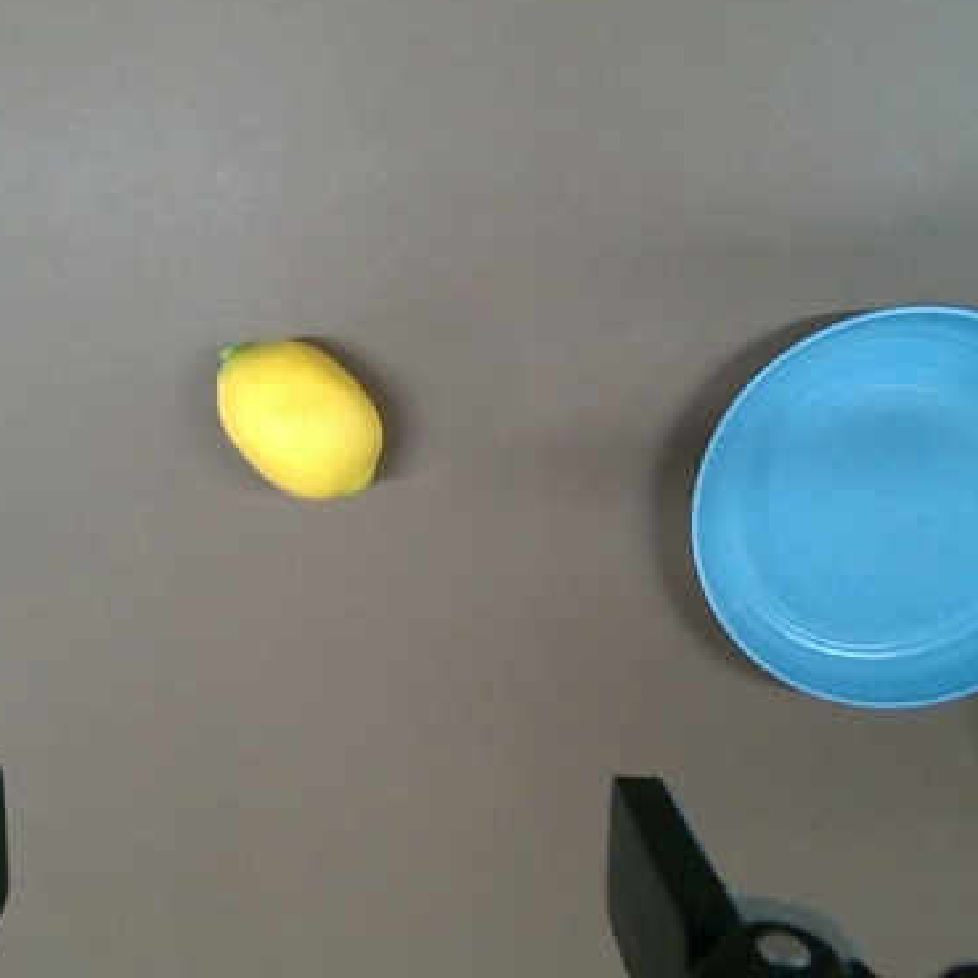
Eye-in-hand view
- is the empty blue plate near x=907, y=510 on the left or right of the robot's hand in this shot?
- right
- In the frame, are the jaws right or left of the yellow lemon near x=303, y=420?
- right
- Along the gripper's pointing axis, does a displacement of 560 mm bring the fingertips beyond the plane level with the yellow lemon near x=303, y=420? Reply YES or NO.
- YES
